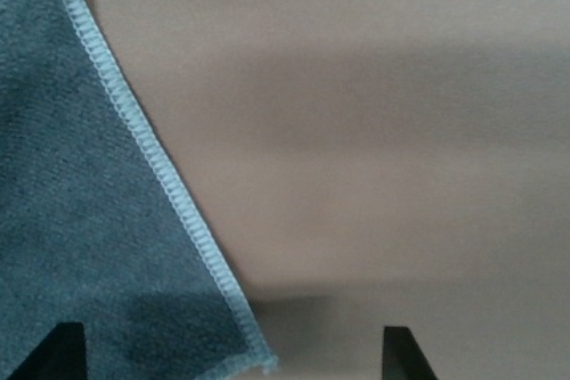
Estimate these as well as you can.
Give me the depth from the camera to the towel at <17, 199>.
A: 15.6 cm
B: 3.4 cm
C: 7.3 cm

A

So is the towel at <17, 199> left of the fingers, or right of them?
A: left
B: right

A

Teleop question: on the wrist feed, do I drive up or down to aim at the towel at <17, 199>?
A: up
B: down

A

